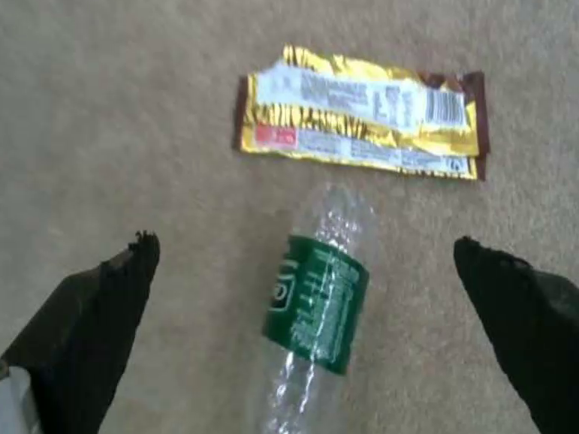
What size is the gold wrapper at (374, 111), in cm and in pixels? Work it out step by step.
Physical size ≈ 21.0 cm
Edges: (245, 95), (481, 126)
Size in pixels = sqrt((481 - 245)^2 + (126 - 95)^2) = 238 px
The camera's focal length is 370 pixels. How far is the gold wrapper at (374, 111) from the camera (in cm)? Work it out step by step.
Depth = focal length * physical size / size in pixels = 370 * 21.0 / 238 = 32.6 cm
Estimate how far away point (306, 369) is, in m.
0.235
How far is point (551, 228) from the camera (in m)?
0.320
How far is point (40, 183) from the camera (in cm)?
29.4
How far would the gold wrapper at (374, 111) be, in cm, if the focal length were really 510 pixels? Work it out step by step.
Depth = focal length * physical size / size in pixels = 510 * 21.0 / 238 = 45.0 cm
